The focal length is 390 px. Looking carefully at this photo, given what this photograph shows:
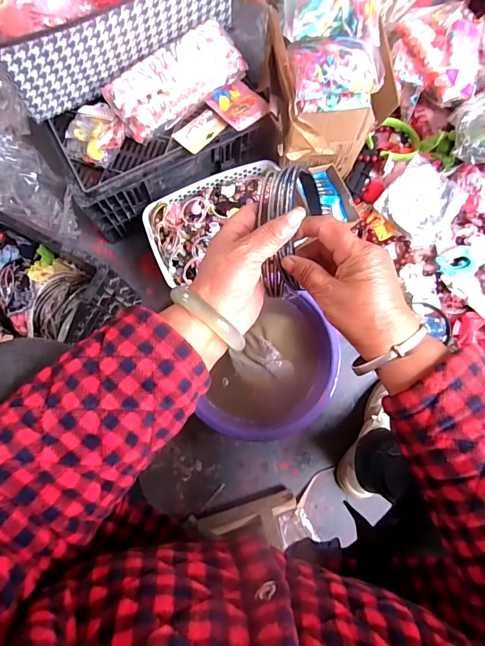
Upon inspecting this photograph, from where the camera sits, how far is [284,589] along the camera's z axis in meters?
0.243

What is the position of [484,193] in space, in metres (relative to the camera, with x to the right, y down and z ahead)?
(0.510, -0.275, 0.817)

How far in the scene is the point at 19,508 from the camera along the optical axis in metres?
0.245

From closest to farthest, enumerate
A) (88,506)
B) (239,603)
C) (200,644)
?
1. (200,644)
2. (239,603)
3. (88,506)

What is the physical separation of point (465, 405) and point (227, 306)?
0.174m

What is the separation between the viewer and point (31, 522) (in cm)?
25.1

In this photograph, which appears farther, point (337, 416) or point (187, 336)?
point (337, 416)

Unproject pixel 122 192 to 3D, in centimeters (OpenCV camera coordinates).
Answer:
(-22.1, -24.1, 68.8)

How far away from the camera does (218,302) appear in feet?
0.980

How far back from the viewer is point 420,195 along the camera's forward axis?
32.02 inches

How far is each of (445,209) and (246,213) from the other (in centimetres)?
64.6

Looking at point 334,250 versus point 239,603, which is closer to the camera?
point 239,603

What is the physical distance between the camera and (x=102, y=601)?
0.227 meters

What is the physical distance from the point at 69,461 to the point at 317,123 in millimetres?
611

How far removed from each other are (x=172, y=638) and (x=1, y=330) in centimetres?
59.1

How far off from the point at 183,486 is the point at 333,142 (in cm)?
69.2

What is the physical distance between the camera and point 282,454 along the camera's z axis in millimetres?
783

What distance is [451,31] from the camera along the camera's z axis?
813mm

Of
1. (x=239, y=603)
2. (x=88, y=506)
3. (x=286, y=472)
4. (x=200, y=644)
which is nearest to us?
(x=200, y=644)

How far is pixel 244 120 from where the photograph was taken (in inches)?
25.79

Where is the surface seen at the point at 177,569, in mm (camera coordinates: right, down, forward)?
(-41, 153, 254)

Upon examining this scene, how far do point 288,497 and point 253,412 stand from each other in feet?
0.536
